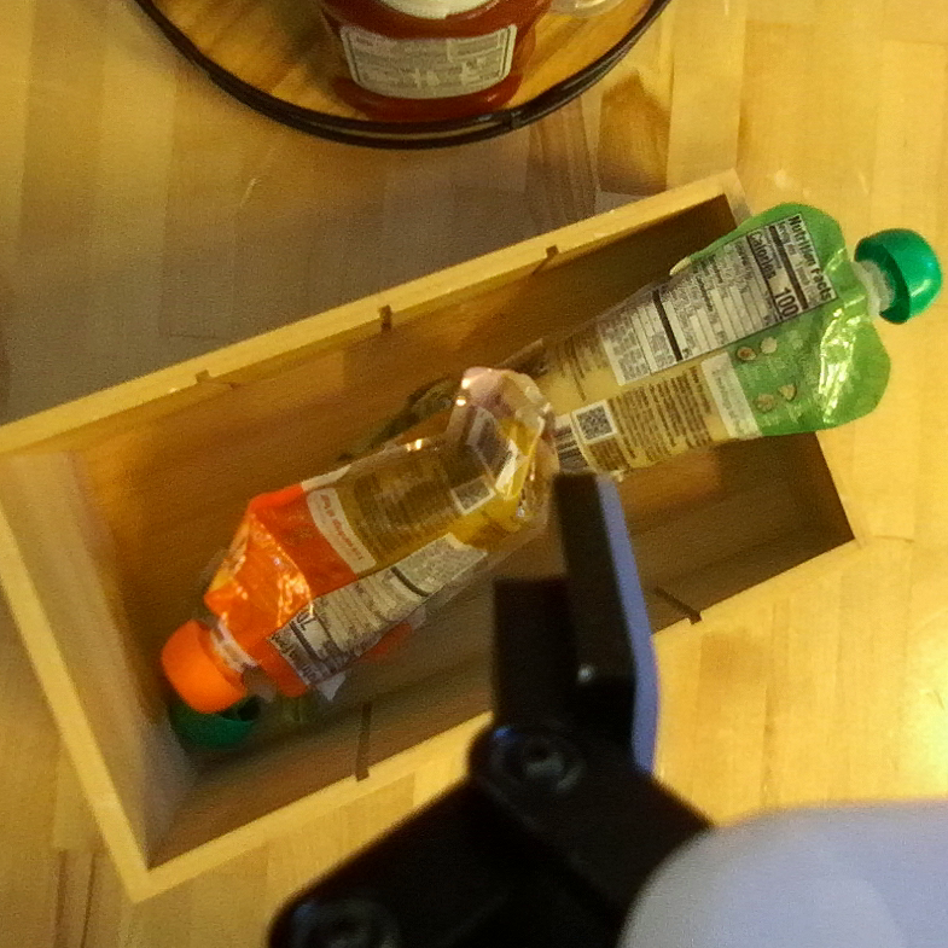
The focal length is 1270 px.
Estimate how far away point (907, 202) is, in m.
0.515
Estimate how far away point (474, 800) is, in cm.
10.4
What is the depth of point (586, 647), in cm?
11.4
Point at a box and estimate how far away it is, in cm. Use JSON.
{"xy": [109, 483], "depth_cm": 48.5}
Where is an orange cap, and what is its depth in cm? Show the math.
Location: (205, 682)
Edge pixels: (171, 633), (225, 708)
Size in pixels = sqrt((225 - 171)^2 + (708 - 633)^2) = 92 px
Actual size: about 3.2 cm
Depth = focal length * actual size / size in pixels = 1270 * 3.2 / 92 = 44.2 cm
